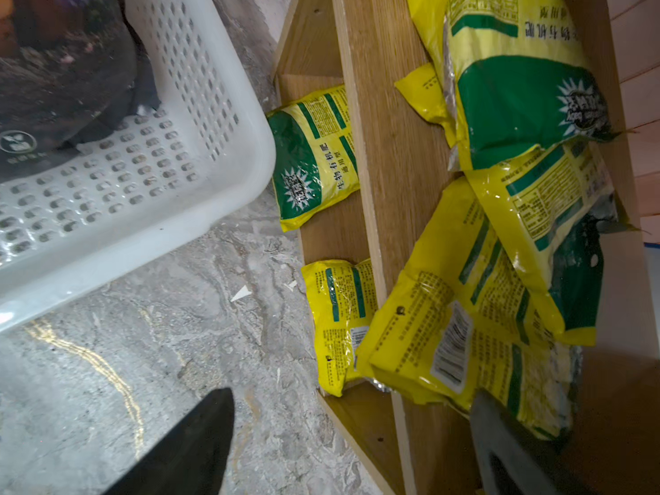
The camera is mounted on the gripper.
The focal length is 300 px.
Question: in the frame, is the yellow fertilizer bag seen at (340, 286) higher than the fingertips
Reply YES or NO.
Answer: YES.

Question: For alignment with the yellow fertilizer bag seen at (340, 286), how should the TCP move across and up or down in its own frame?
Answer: 1.5 centimetres left; 8.0 centimetres down.

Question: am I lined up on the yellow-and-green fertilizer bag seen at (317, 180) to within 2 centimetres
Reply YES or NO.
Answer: NO.

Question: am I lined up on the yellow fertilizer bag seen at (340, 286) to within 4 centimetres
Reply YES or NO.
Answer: NO.

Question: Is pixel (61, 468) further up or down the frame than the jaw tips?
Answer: Down.

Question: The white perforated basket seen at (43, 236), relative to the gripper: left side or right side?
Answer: Left.

